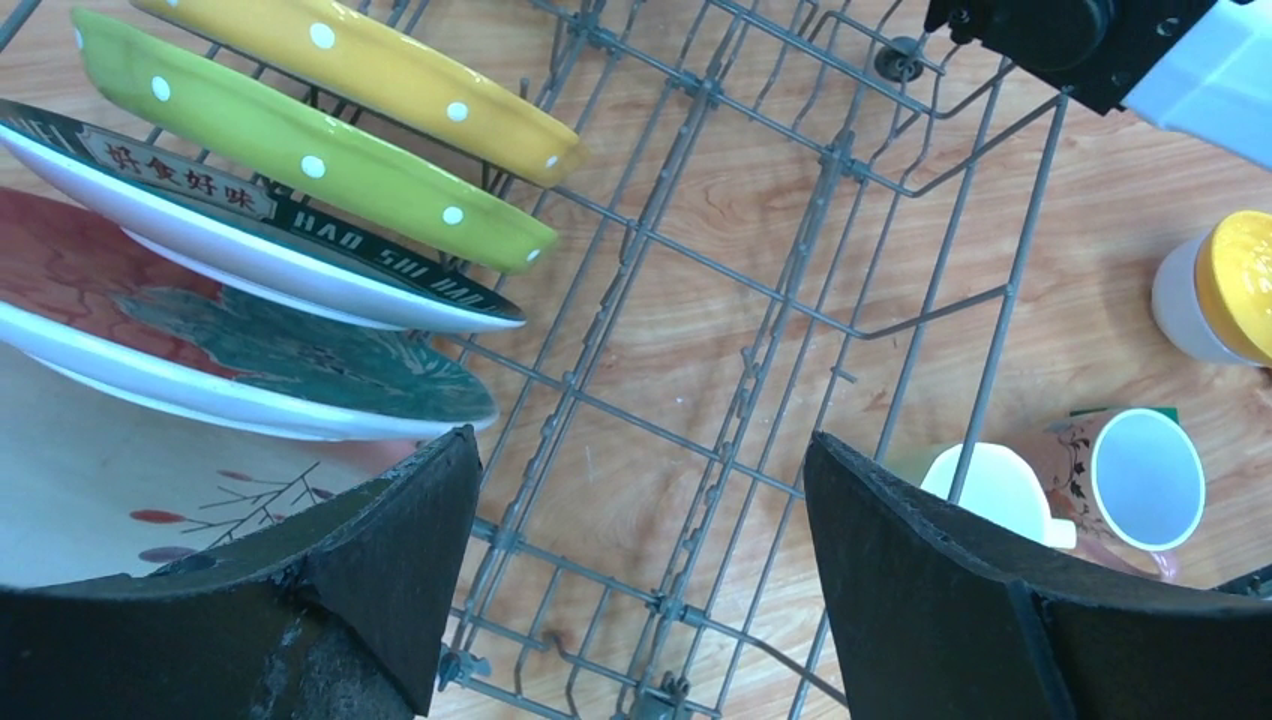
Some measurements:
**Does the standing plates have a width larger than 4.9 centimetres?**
No

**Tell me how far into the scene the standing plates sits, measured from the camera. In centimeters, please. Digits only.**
19.8

